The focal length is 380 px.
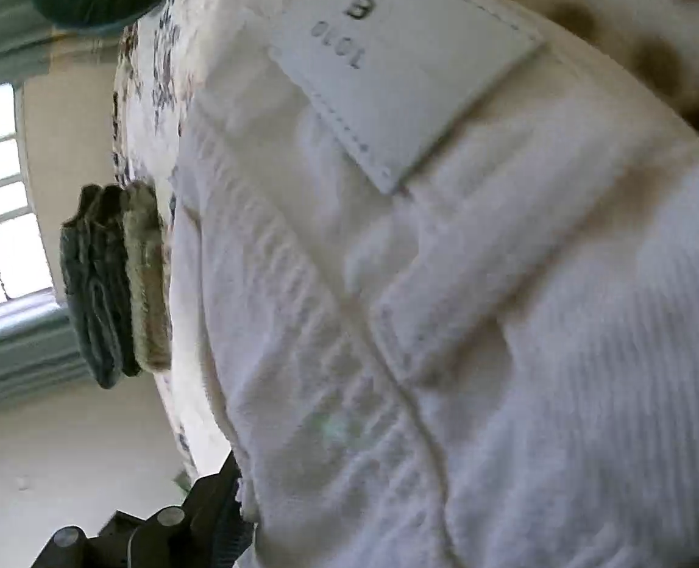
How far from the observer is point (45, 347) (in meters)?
1.706

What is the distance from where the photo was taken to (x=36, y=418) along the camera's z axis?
173.6 centimetres

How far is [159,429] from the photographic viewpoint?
1.974 meters

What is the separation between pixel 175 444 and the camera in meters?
1.928

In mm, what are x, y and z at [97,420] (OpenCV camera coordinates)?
(-1635, 811, 1897)

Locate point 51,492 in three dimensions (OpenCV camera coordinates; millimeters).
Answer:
(-1806, 1140, 1437)

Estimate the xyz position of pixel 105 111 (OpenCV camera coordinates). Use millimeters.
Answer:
(-1051, -809, 1266)

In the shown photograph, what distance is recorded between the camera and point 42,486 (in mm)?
1435

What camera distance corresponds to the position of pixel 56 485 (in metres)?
1.481

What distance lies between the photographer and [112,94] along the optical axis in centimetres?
123.4

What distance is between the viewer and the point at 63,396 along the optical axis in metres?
1.942

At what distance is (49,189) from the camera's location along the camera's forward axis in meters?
1.320
